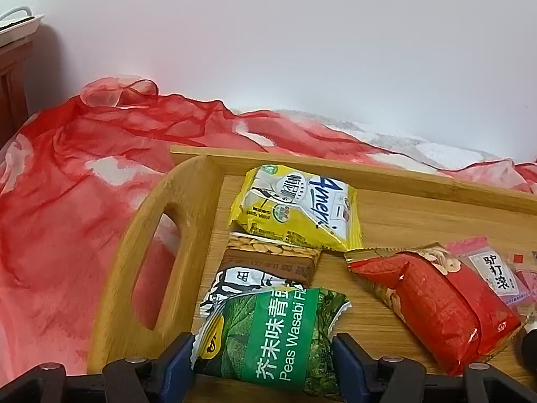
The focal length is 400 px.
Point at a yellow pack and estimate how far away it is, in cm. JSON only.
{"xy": [282, 203], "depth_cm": 22.9}
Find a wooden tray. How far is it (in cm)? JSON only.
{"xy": [405, 207], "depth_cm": 28.3}
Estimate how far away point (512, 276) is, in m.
0.197
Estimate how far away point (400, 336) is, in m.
0.189
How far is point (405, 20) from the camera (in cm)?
41.9
